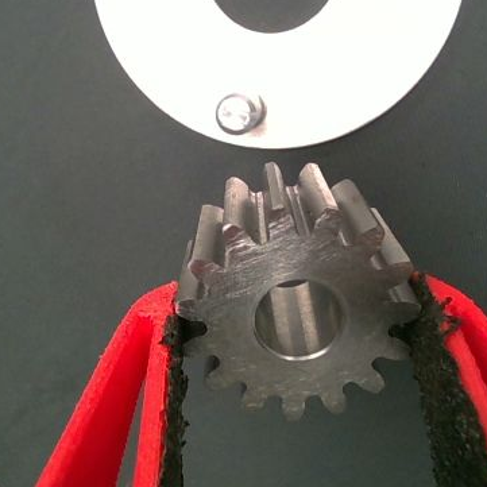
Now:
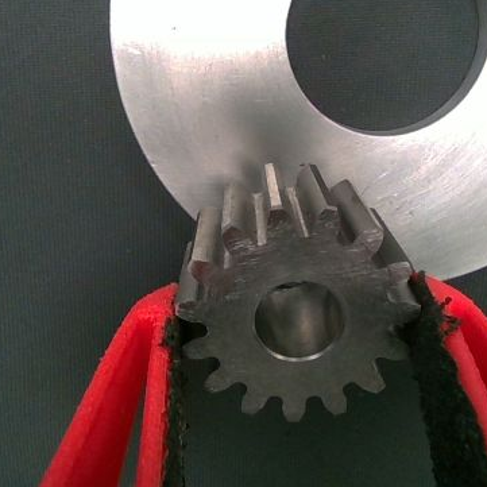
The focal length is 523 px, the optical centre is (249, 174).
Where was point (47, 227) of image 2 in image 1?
[94, 156]
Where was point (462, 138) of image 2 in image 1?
[345, 18]
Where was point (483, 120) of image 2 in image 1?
[356, 2]
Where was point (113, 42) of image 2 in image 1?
[103, 20]
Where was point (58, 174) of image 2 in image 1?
[93, 118]
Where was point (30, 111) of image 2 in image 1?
[66, 81]
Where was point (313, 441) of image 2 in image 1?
hidden
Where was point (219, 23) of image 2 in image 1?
out of view
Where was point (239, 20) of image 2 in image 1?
out of view
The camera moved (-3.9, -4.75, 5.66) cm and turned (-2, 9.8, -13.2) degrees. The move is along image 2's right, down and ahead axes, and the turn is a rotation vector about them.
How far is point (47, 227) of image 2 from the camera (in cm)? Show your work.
In image 1: (94, 156)
Lens distortion: small
Corrected for the turn = (94, 156) rotated by (2, -9.8, 13.2) degrees = (2, 88)
Shift in y = 88 - 227 = -139 px
Pixels from centre = 88 - 174 = -86 px
Depth = (focal length × move down - pixels from centre × move ahead) / shift = (523 × (-4.75) - (-86) × 5.66) / (-139) = (-2484.25 - (-486.76)) / (-139) = -1997.49 / (-139) = 14.4 cm
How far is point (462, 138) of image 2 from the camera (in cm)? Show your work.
In image 1: (345, 18)
Lens distortion: small
Corrected for the turn = (345, 18) rotated by (2, -9.8, 13.2) degrees = (290, 17)
Shift in x = 290 - 462 = -172 px
Pixels from centre = 290 - 249 = 41 px
Depth = (focal length × move right - pixels from centre × move ahead) / shift = (523 × (-3.9) - 41 × 5.66) / (-172) = (-2039.7 - 232.06) / (-172) = -2271.76 / (-172) = 13.2 cm
